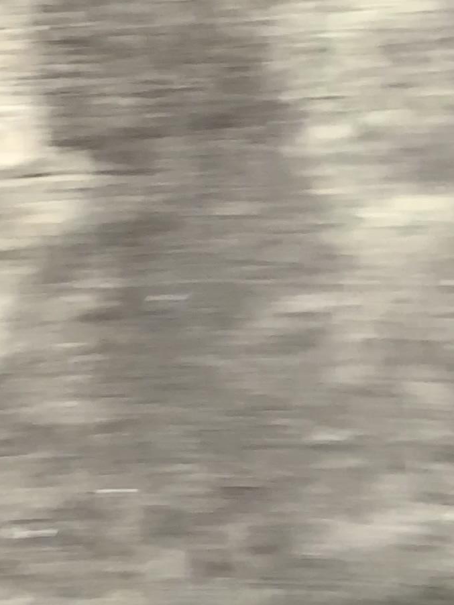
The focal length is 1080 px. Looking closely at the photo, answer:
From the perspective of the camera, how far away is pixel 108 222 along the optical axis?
2220mm

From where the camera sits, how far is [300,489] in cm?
250

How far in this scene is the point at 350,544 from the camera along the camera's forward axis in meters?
2.59

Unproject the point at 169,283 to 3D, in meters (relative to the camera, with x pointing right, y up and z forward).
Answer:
(-0.12, 0.04, 2.30)

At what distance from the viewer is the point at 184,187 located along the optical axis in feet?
7.53

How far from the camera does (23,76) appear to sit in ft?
6.89

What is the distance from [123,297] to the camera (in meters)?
2.25

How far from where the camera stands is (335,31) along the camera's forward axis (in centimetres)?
244

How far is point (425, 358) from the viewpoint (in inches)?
104

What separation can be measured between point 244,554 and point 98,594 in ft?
1.13

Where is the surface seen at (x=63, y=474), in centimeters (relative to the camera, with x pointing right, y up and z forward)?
(-33, -35, 223)

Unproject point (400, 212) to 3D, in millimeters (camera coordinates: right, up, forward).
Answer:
(407, 212, 2564)

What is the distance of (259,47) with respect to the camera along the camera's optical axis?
2.35 meters
